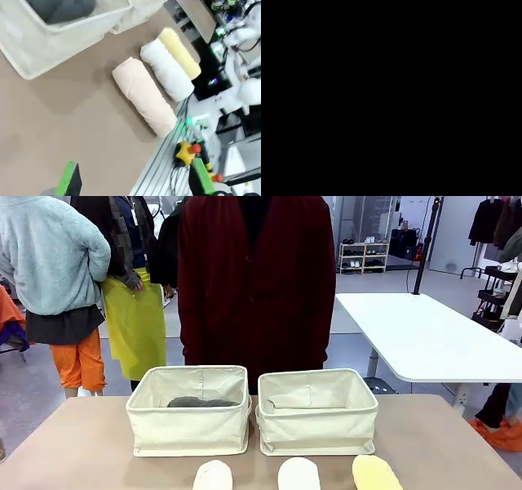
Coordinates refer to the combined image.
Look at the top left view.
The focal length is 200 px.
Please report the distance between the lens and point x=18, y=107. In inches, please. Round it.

12 inches

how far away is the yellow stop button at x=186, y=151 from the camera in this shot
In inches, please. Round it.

30 inches

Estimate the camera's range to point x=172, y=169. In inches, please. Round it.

29 inches

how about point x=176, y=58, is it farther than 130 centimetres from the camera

no

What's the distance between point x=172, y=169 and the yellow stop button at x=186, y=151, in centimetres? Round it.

9 centimetres

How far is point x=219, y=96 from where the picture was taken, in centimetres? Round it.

89 centimetres

